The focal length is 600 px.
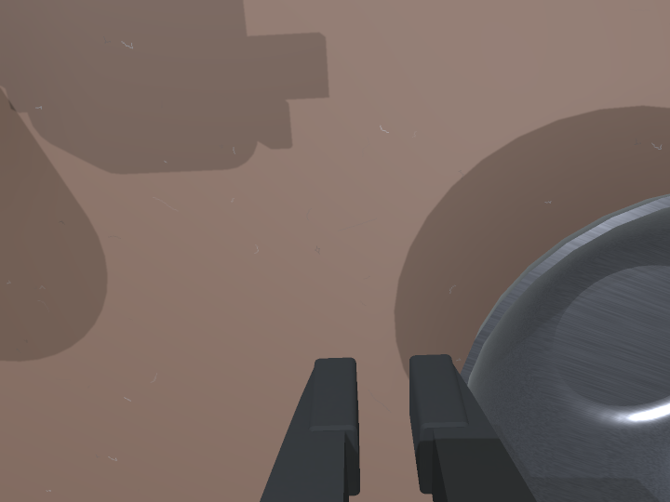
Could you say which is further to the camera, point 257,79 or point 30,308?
point 30,308

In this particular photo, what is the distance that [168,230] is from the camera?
209 mm

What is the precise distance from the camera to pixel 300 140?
195 millimetres

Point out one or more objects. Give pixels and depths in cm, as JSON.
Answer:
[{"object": "bowl", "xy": [585, 363], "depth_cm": 22.2}]

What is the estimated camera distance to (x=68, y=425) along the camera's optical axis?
0.247 m

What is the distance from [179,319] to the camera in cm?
22.4

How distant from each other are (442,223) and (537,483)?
0.103 meters

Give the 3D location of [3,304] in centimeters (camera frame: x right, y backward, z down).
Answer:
(-12.4, -22.4, 2.0)

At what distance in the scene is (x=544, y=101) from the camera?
187 millimetres

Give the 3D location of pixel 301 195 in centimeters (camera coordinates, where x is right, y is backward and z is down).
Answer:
(-1.1, -20.2, -1.9)

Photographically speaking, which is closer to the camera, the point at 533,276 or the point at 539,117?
the point at 533,276

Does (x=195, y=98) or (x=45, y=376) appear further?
(x=45, y=376)

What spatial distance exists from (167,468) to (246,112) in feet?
0.518

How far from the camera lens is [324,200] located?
203mm

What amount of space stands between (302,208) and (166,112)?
5.4 cm

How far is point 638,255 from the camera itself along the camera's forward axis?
0.203 meters

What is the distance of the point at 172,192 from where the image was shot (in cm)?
20.3

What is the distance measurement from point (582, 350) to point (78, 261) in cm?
18.7
